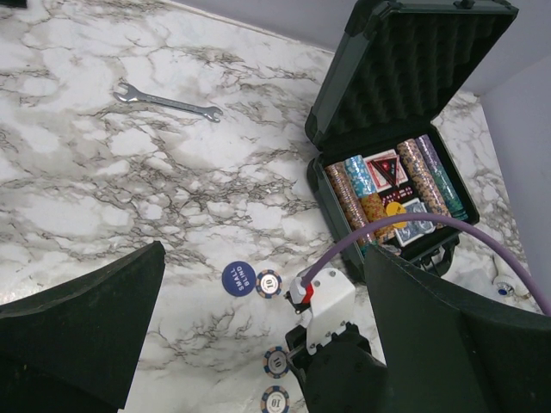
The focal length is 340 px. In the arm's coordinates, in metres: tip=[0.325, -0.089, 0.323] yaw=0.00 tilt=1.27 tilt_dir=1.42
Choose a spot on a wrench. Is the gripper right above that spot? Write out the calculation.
Wrench: at (133, 95)
Spot straight below the gripper: (161, 307)
Error right in the picture ≈ -0.072 m
Error up in the picture ≈ 0.283 m
Picture right, in the arm's axes = (cos(yaw), sin(yaw)) = (cos(0.00), sin(0.00)) = (1.000, 0.000)
Picture up, in the arm's axes = (-sin(yaw), cos(yaw)) = (0.000, 1.000)
Move = error right × picture right + error up × picture up = -0.072 × (1.000, 0.000) + 0.283 × (0.000, 1.000) = (-0.072, 0.283) m
New position = tip + move = (0.325, -0.089) + (-0.072, 0.283) = (0.253, 0.194) m
Length of the move = √((-0.072)² + 0.283²) = 0.292 m
Lined up (within 0.02 m)? 0.292 ≥ 0.02, so no
